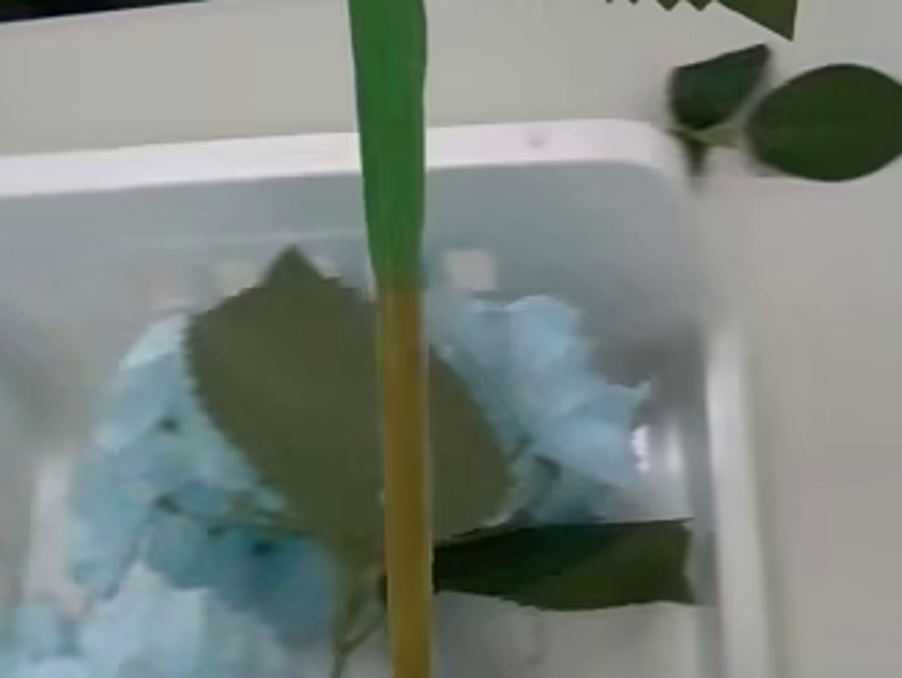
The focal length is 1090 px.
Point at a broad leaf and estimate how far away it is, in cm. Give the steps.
Pixel: (831, 125)
Edges: (811, 70), (863, 174)
Size in the image = √((863 − 811)² + (174 − 70)²) = 116 px
Actual size ≈ 4.6 cm
Depth = focal length × actual size / size in the image = 1090 × 4.6 / 116 = 43.2 cm
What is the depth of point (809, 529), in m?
0.374
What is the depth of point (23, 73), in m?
0.482
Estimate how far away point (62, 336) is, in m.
0.377
